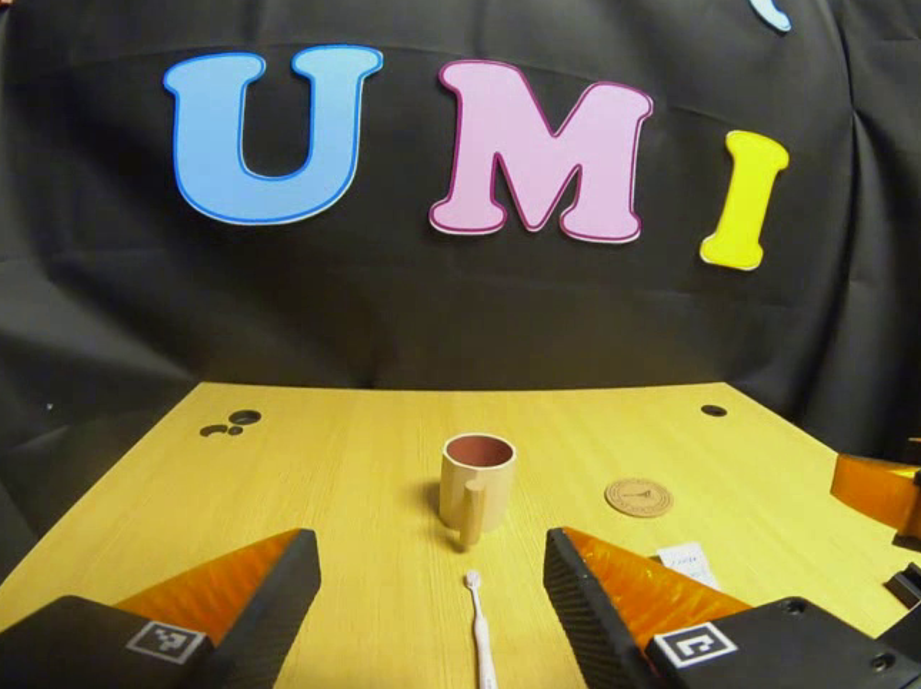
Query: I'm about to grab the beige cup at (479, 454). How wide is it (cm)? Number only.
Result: 7
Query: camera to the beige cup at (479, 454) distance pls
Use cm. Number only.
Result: 48
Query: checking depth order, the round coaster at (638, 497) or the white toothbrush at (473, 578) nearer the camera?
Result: white toothbrush
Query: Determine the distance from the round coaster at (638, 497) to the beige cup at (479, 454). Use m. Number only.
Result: 0.22
